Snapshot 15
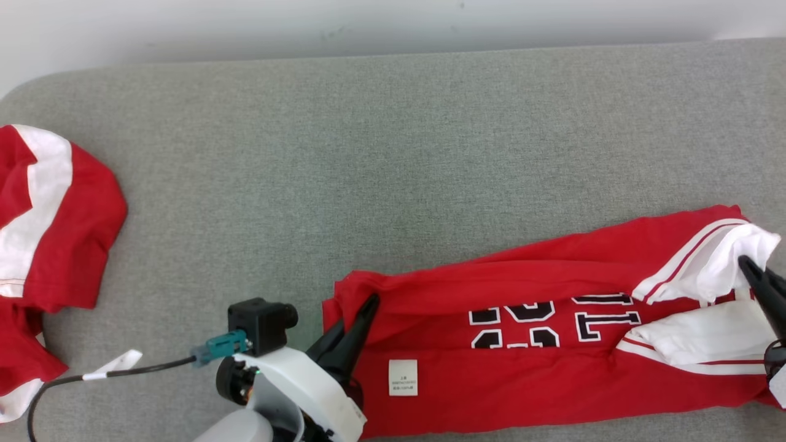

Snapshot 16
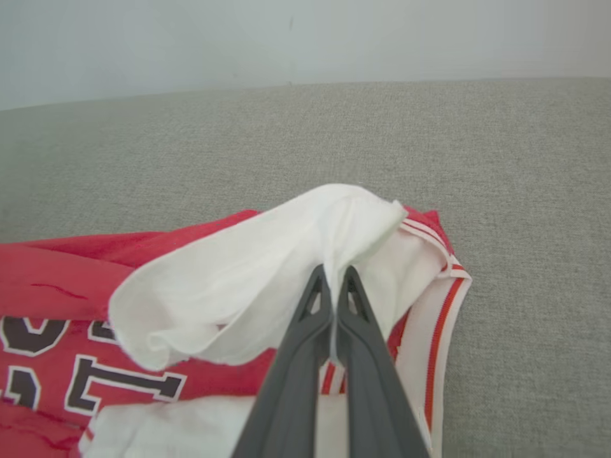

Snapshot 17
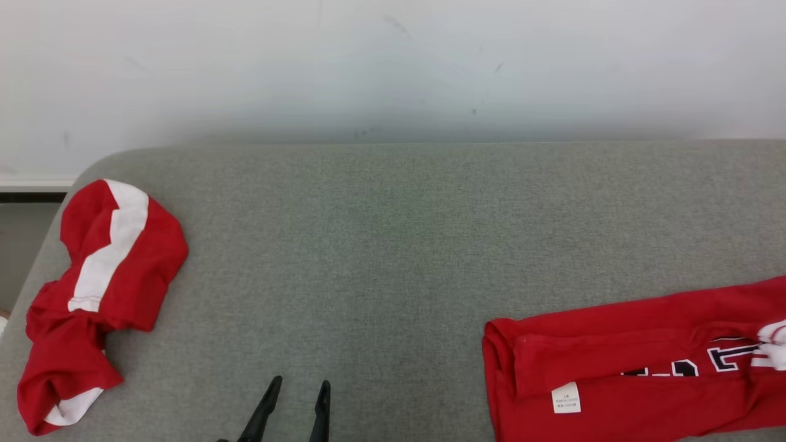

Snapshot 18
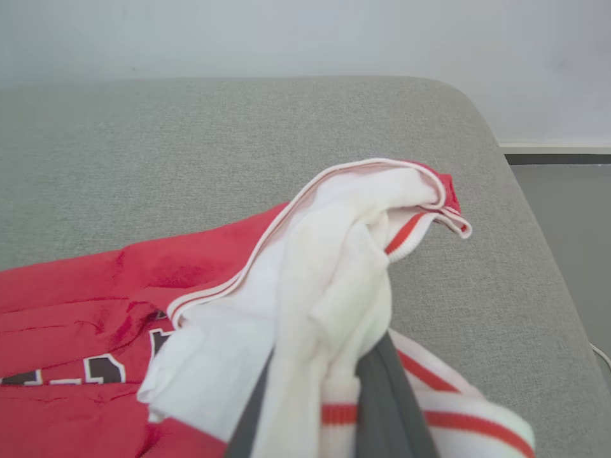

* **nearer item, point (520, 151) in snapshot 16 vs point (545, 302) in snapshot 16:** Point (545, 302) in snapshot 16.
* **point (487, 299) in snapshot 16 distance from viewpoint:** 150 mm.
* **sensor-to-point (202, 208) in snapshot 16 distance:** 226 mm.
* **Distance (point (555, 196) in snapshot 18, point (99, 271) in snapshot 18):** 882 mm.
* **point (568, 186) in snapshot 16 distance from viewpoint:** 174 mm.
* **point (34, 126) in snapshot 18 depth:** 320 mm.
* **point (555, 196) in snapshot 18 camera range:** 691 mm.
